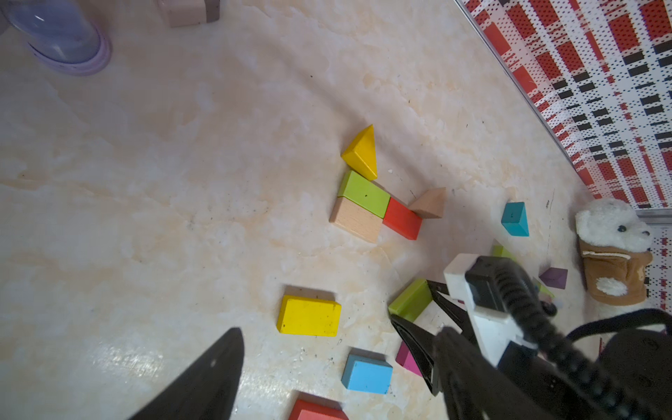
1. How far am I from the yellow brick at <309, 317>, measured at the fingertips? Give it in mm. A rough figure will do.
Looks like 148 mm.
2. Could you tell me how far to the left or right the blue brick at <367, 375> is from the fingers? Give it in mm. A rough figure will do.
It comes to 31 mm right.
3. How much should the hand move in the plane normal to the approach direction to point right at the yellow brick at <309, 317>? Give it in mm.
It's 30 mm left and 106 mm down.
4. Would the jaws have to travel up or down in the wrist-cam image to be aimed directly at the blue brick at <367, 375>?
Shift down.
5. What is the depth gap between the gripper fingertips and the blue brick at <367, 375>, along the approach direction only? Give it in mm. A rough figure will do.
About 92 mm, forward only.
